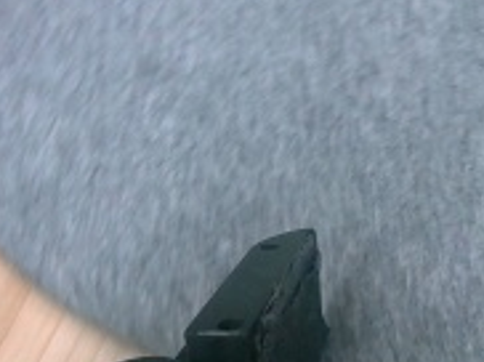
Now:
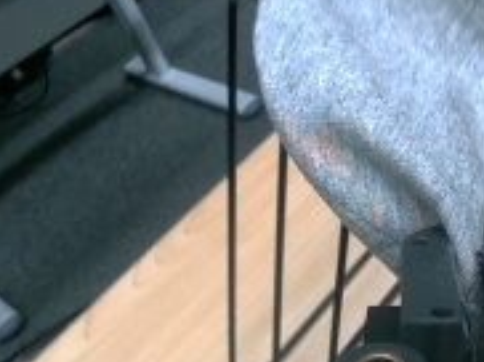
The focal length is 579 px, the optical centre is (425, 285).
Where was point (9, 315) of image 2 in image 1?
out of view
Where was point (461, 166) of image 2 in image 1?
moved
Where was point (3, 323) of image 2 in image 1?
out of view
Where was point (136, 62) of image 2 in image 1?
out of view
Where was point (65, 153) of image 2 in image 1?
out of view
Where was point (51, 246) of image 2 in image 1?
out of view
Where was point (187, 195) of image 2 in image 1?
out of view
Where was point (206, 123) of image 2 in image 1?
out of view
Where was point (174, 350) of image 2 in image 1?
out of view
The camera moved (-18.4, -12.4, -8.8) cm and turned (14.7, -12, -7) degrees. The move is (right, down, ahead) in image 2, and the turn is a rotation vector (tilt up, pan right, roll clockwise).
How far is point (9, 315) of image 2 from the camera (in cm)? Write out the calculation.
Match in image 1: out of view, so can't triangulate
Depth by eye ≈ 116.0 cm
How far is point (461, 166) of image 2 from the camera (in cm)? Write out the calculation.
Match in image 1: it moved, so can't triangulate
Depth by eye ≈ 11.8 cm
